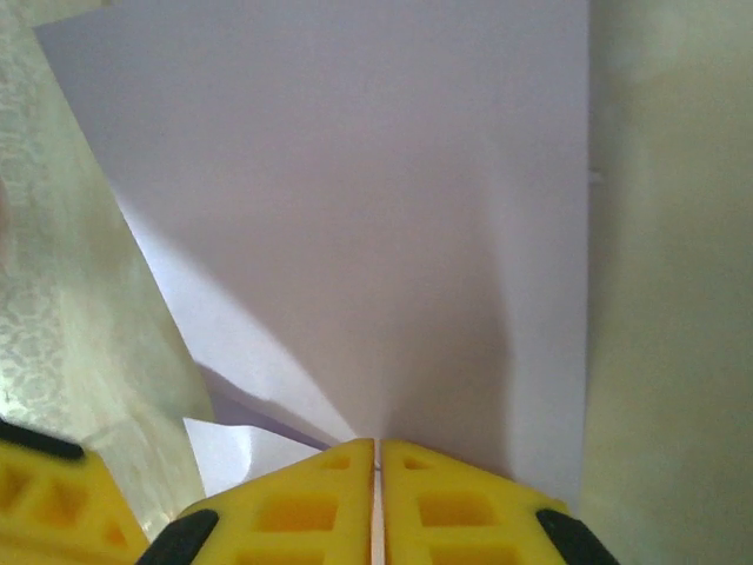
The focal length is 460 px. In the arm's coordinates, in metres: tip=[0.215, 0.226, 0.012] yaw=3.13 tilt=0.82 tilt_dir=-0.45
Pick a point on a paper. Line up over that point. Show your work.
Paper: pixel (348, 179)
Where the gripper would land: (392, 455)
Offset right in the picture ~ -0.008 m
Offset up in the picture ~ 0.057 m
Picture right, in the arm's axes = (cos(yaw), sin(yaw)) = (cos(3.13), sin(3.13)) = (-1.000, 0.012)
Picture up, in the arm's axes = (-sin(yaw), cos(yaw)) = (-0.012, -1.000)
Move = offset right * picture right + offset up * picture up = -0.008 * (-1.000, 0.012) + 0.057 * (-0.012, -1.000) = (0.007, -0.057) m
Target = tip + move = (0.215, 0.226) + (0.007, -0.057) = (0.222, 0.169) m
Length of the move = sqrt(0.007**2 + (-0.057)**2) = 0.057 m
Lined up to begin with (within 0.02 m)? 0.057 >= 0.02, so no
